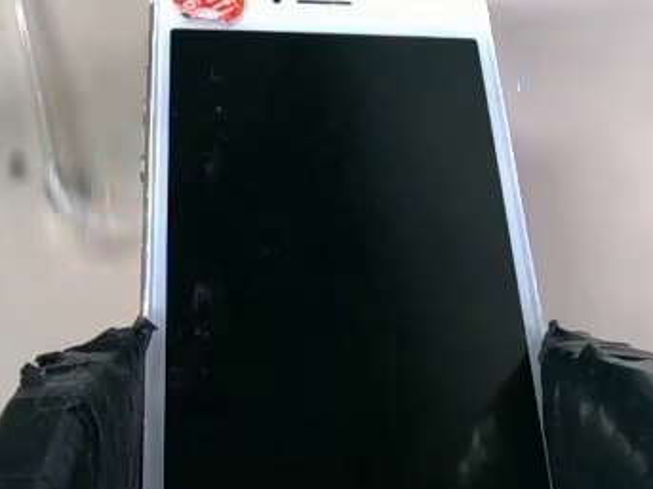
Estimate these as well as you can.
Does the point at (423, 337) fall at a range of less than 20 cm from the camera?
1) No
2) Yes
2
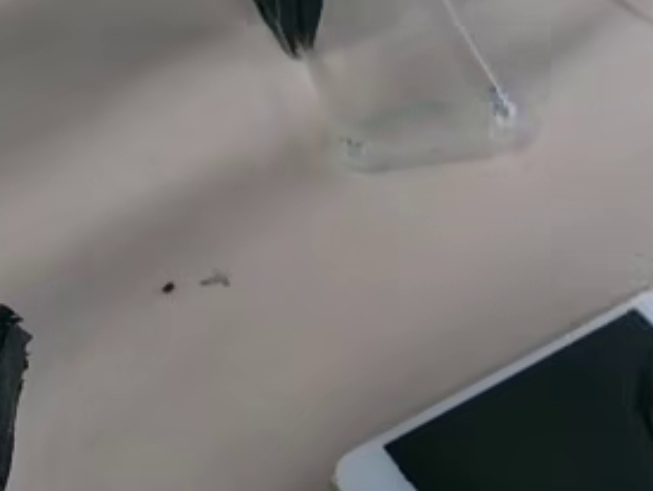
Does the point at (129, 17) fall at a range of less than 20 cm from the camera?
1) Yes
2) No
2
